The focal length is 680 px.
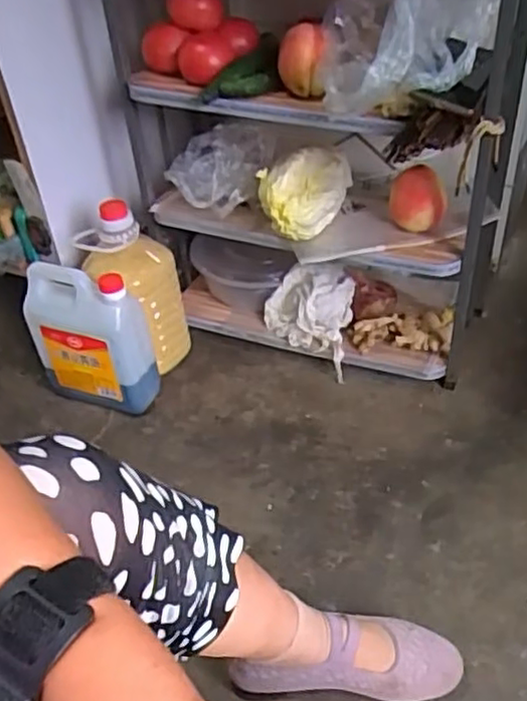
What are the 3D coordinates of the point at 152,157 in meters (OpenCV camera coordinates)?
(-0.170, -0.299, 1.115)

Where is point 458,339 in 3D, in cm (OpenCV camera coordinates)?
(30.4, -1.3, 102.9)

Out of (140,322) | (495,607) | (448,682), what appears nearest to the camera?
(448,682)

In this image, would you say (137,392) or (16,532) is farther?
(137,392)

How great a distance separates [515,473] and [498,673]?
28.1 cm

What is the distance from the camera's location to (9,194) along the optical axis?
3.816 feet

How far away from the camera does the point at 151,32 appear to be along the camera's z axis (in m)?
0.954

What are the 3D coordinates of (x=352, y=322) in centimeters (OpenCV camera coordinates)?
(13.9, -3.8, 102.8)

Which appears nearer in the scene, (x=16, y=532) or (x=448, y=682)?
(x=16, y=532)

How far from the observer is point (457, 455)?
906 mm

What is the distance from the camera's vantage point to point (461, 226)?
92.4cm

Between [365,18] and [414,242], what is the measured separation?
0.272 metres

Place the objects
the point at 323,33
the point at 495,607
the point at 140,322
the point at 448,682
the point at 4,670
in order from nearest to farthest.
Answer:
the point at 4,670
the point at 448,682
the point at 495,607
the point at 323,33
the point at 140,322

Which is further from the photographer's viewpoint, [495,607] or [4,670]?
[495,607]

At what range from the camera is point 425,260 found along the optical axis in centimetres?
89.0

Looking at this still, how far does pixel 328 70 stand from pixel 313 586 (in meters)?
0.600

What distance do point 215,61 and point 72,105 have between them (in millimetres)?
351

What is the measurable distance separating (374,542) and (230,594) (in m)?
0.377

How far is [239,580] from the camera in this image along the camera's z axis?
49.7 centimetres

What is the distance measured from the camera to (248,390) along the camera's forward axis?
40.86 inches

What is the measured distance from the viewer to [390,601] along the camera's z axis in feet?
2.465

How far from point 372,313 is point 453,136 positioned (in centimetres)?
35.2

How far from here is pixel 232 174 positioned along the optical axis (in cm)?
98.8
